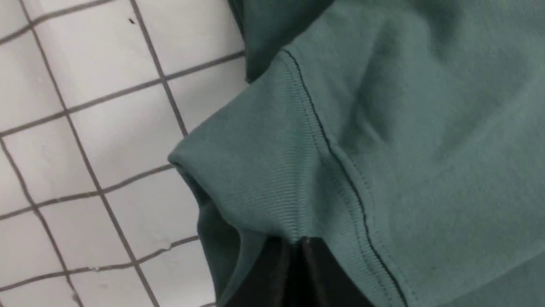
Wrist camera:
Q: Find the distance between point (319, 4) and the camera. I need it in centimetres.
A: Roughly 18 cm.
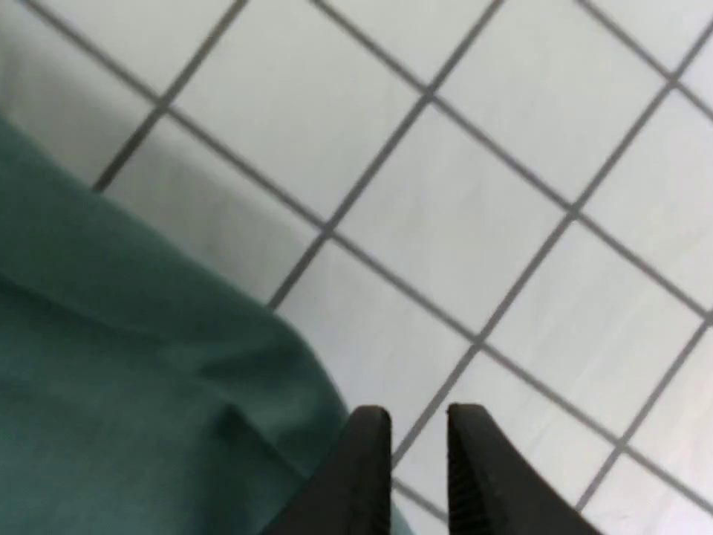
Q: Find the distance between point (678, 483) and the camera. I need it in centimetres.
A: Roughly 17 cm.
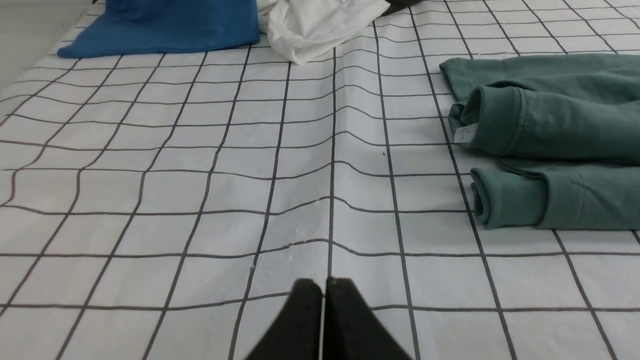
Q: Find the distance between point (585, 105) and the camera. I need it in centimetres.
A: Roughly 32 cm.
